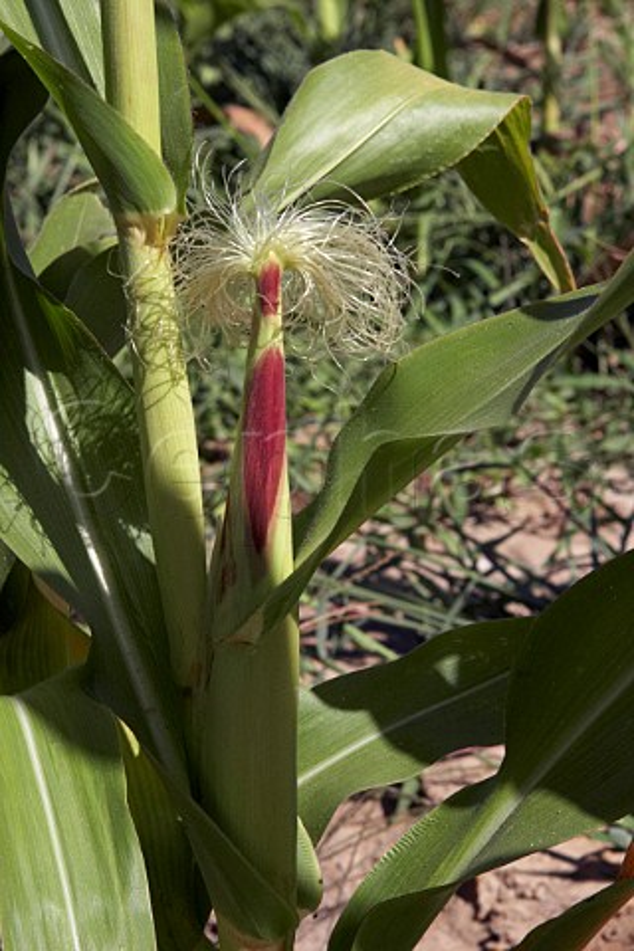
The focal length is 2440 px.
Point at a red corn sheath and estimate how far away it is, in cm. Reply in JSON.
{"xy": [264, 421], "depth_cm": 98.1}
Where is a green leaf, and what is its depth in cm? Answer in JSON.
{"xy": [409, 145], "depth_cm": 109.5}
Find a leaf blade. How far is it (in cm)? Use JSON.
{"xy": [403, 716], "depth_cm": 111.8}
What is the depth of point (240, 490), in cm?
98.3
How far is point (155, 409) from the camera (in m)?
1.02
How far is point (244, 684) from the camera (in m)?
1.00
